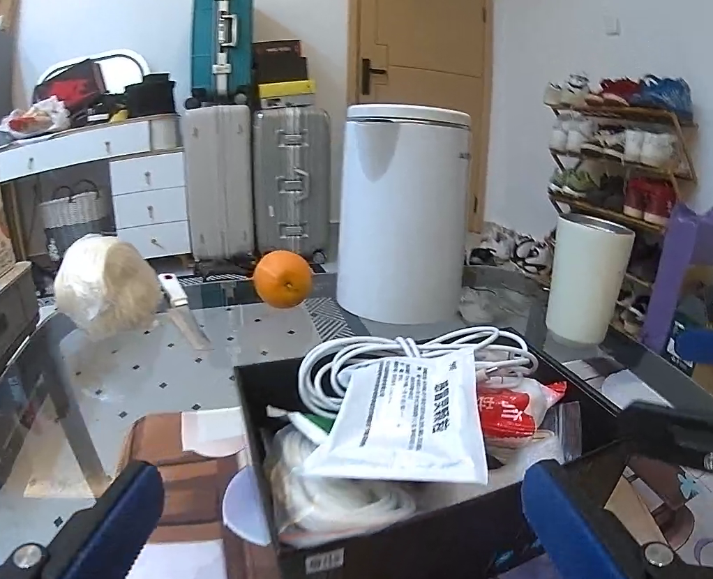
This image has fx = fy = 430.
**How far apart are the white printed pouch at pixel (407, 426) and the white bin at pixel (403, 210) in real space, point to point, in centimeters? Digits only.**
28.6

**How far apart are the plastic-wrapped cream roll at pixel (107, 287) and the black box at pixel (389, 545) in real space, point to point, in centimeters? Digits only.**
36.2

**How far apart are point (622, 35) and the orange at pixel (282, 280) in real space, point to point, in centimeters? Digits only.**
202.8

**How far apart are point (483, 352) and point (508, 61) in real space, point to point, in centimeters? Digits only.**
264.5

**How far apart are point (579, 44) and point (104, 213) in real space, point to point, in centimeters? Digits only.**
246.3

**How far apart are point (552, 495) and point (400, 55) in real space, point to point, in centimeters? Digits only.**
261.2

